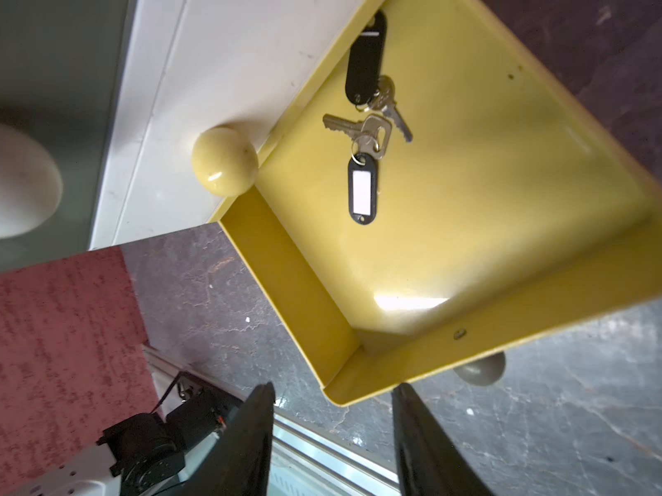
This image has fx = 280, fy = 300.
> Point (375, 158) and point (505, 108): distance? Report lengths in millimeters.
77 millimeters
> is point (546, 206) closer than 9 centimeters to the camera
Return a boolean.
false
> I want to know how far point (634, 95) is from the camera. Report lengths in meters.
0.119 meters
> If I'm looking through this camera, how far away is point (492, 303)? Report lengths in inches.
6.8 inches
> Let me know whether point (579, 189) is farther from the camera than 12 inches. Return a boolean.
false
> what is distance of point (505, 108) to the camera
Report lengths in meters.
0.147 meters
